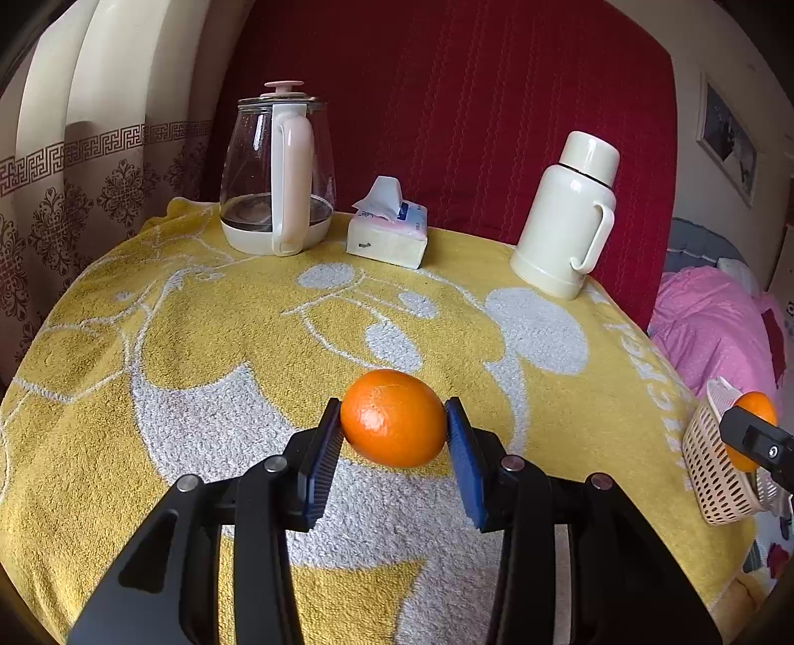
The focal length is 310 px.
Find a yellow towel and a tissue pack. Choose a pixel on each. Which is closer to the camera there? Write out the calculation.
Yellow towel: pixel (186, 354), depth ≈ 18.8 cm
Tissue pack: pixel (387, 229), depth ≈ 33.9 cm
Compare the depths: 18.8 < 33.9
Closer to the camera: yellow towel
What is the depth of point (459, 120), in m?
0.73
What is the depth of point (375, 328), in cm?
25.5
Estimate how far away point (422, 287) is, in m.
0.32
